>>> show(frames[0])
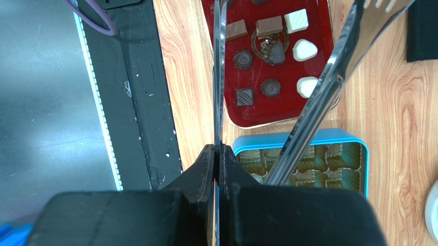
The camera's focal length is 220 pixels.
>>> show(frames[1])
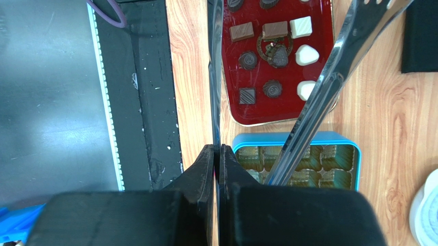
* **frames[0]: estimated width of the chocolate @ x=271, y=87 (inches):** 1
